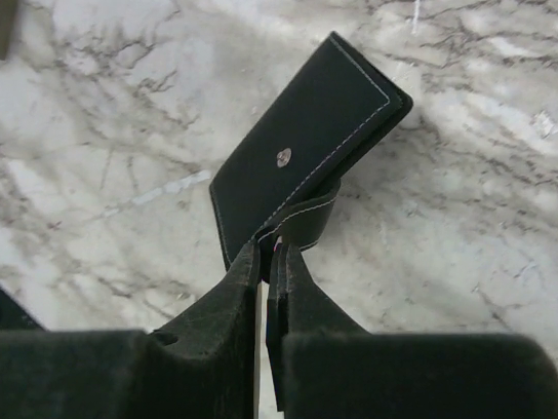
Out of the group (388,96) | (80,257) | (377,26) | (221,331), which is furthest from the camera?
(80,257)

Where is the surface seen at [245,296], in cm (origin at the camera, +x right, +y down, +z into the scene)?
(-0.7, 1.9, 9.9)

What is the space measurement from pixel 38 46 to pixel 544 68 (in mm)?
319

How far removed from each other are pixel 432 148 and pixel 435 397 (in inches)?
7.54

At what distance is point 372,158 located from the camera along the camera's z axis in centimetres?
22.0

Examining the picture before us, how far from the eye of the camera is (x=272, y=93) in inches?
9.48

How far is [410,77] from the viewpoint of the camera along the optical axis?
0.209m

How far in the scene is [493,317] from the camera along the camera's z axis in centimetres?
20.3

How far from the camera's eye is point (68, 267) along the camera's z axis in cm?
32.3

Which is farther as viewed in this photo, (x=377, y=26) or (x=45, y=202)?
(x=45, y=202)

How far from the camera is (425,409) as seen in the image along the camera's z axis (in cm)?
3.0

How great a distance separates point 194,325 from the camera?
0.268ft

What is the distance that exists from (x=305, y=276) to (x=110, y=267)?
229mm

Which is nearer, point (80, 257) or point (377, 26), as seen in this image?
point (377, 26)

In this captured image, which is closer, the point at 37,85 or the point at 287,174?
the point at 287,174

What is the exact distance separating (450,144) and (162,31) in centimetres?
18.2

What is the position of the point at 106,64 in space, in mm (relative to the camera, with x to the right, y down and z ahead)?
(-113, -95, 290)

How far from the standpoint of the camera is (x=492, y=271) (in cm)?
20.1

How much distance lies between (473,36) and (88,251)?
0.888 feet

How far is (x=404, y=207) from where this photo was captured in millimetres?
216

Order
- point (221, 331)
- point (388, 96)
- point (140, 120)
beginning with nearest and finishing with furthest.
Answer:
point (221, 331)
point (388, 96)
point (140, 120)

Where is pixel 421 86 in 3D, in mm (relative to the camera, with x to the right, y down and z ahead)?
(67, -58, 207)

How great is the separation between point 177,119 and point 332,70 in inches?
4.61
